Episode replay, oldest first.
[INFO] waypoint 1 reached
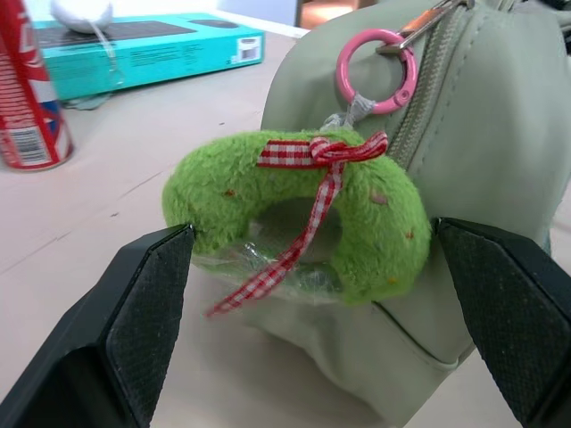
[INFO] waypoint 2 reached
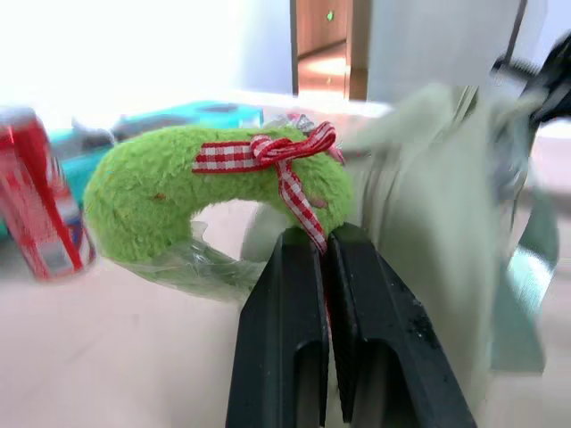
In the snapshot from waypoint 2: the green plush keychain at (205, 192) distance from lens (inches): 3.4
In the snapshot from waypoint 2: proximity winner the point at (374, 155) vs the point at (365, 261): point at (365, 261)
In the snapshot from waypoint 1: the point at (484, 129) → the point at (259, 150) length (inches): 2.4
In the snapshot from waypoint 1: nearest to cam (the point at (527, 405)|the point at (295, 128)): point at (527, 405)
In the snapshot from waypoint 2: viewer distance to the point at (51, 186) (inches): 10.7
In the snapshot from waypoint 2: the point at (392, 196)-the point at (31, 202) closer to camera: point at (392, 196)
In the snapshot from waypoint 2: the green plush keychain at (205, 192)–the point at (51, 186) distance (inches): 9.7
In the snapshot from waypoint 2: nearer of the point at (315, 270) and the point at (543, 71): point at (315, 270)
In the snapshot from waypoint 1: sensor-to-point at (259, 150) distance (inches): 3.9
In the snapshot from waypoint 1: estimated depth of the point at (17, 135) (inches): 10.3
